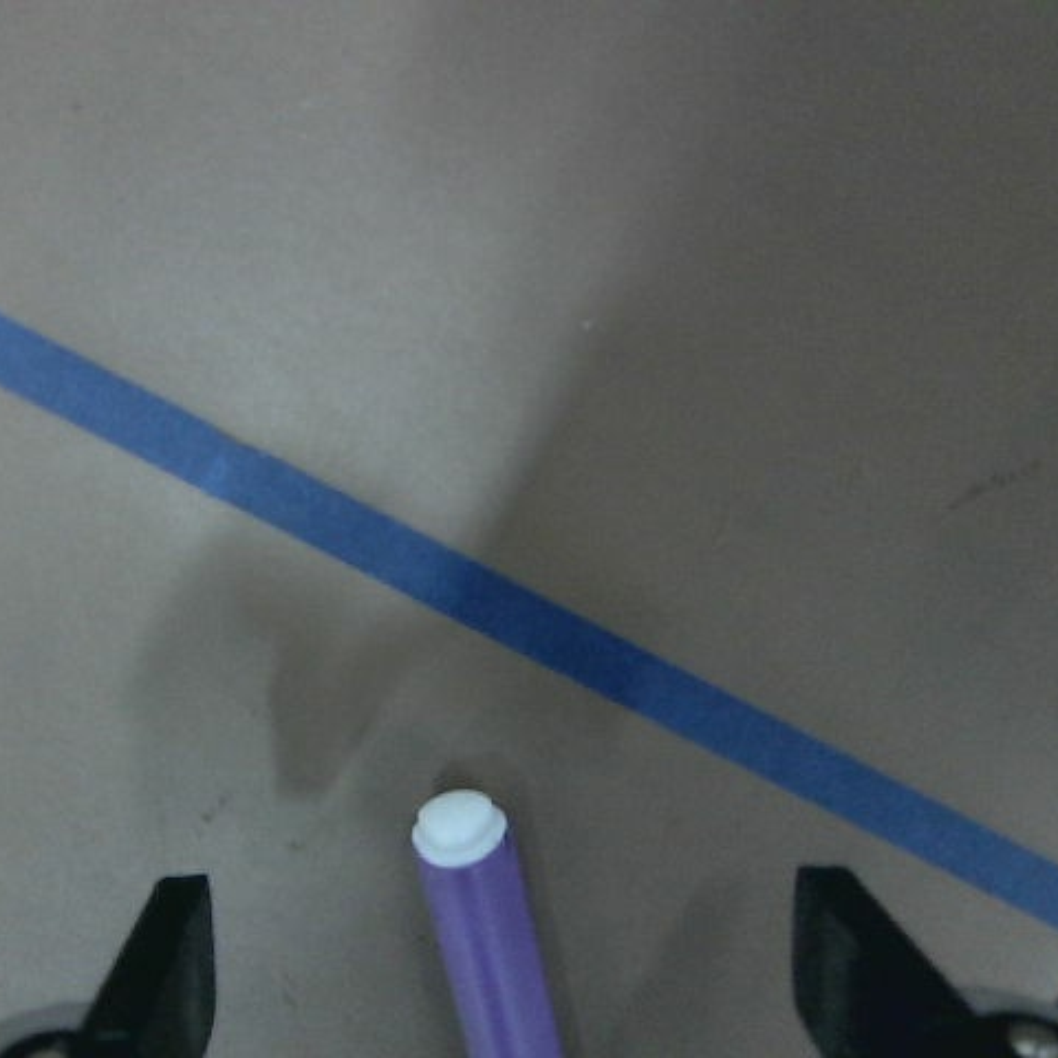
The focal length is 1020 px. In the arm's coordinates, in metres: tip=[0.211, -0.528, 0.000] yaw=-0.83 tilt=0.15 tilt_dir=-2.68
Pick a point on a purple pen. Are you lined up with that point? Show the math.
Purple pen: at (468, 860)
Where the gripper would land: (497, 897)
Offset right in the picture ≈ -0.005 m
Offset up in the picture ≈ 0.008 m
Picture right, in the arm's axes = (cos(yaw), sin(yaw)) = (cos(-0.83), sin(-0.83)) = (0.675, -0.738)
Picture up, in the arm's axes = (-sin(yaw), cos(yaw)) = (0.738, 0.675)
Move = offset right * picture right + offset up * picture up = -0.005 * (0.675, -0.738) + 0.008 * (0.738, 0.675) = (0.003, 0.009) m
New position = tip + move = (0.211, -0.528) + (0.003, 0.009) = (0.214, -0.519) m
Distance to move = sqrt(0.003^2 + 0.009^2) = 0.009 m
Lined up (within 0.02 m)? 0.009 < 0.02, so yes
